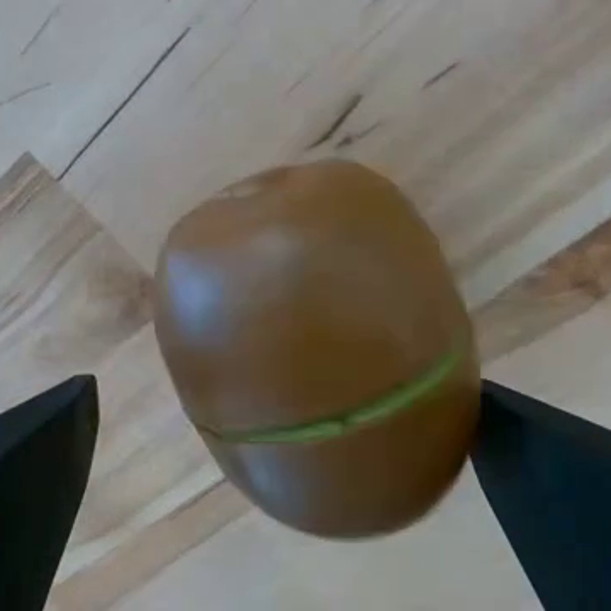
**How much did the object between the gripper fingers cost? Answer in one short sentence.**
The photo doesn't show its price, so I can't tell.

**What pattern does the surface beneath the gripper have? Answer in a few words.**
Wood grain with dark streaks

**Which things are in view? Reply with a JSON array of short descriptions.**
["brown rounded object with a green line", "wooden surface", "two black gripper fingers"]

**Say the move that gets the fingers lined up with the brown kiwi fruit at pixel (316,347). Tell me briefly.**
Just 0.4 centimeters right and 2.2 centimeters up.

